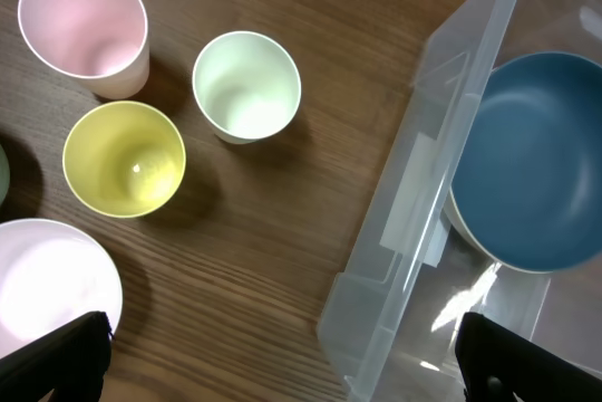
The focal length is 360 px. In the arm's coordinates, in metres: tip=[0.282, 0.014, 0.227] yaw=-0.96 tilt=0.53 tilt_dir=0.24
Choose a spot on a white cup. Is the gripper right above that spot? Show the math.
White cup: at (246, 85)
Spot straight below the gripper: (229, 247)
Offset right in the image ≈ 0.013 m
Offset up in the image ≈ 0.149 m
Image right, in the arm's axes = (cos(yaw), sin(yaw)) = (cos(-0.96), sin(-0.96)) = (0.574, -0.819)
Image up, in the arm's axes = (-sin(yaw), cos(yaw)) = (0.819, 0.574)
Move = offset right × image right + offset up × image up = 0.013 × (0.574, -0.819) + 0.149 × (0.819, 0.574) = (0.129, 0.075) m
New position = tip + move = (0.282, 0.014) + (0.129, 0.075) = (0.411, 0.089) m
Distance to move = √(0.129² + 0.075²) = 0.149 m
Lined up (within 0.02 m)? 0.149 ≥ 0.02, so no
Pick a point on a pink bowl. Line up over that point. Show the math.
Pink bowl: at (23, 293)
Spot straight below the gripper: (229, 247)
Offset right in the image ≈ -0.166 m
Offset up in the image ≈ -0.035 m
Image right, in the arm's axes = (cos(yaw), sin(yaw)) = (cos(-0.96), sin(-0.96)) = (0.574, -0.819)
Image up, in the arm's axes = (-sin(yaw), cos(yaw)) = (0.819, 0.574)
Move = offset right × image right + offset up × image up = -0.166 × (0.574, -0.819) + (-0.035) × (0.819, 0.574) = (-0.124, 0.116) m
New position = tip + move = (0.282, 0.014) + (-0.124, 0.116) = (0.158, 0.130) m
Distance to move = √((-0.124)² + 0.116²) = 0.170 m
Already lined up (within 0.02 m)? 0.170 ≥ 0.02, so no
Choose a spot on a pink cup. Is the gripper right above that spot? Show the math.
Pink cup: at (86, 44)
Spot straight below the gripper: (229, 247)
Offset right in the image ≈ -0.124 m
Offset up in the image ≈ 0.173 m
Image right, in the arm's axes = (cos(yaw), sin(yaw)) = (cos(-0.96), sin(-0.96)) = (0.574, -0.819)
Image up, in the arm's axes = (-sin(yaw), cos(yaw)) = (0.819, 0.574)
Move = offset right × image right + offset up × image up = -0.124 × (0.574, -0.819) + 0.173 × (0.819, 0.574) = (0.071, 0.201) m
New position = tip + move = (0.282, 0.014) + (0.071, 0.201) = (0.353, 0.215) m
Distance to move = √(0.071² + 0.201²) = 0.213 m
Lined up (within 0.02 m)? 0.213 ≥ 0.02, so no
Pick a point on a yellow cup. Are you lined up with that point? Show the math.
Yellow cup: at (124, 159)
Spot straight below the gripper: (229, 247)
Offset right in the image ≈ -0.091 m
Offset up in the image ≈ 0.077 m
Image right, in the arm's axes = (cos(yaw), sin(yaw)) = (cos(-0.96), sin(-0.96)) = (0.574, -0.819)
Image up, in the arm's axes = (-sin(yaw), cos(yaw)) = (0.819, 0.574)
Move = offset right × image right + offset up × image up = -0.091 × (0.574, -0.819) + 0.077 × (0.819, 0.574) = (0.011, 0.119) m
New position = tip + move = (0.282, 0.014) + (0.011, 0.119) = (0.293, 0.133) m
Distance to move = √(0.011² + 0.119²) = 0.120 m
Lined up (within 0.02 m)? 0.120 ≥ 0.02, so no
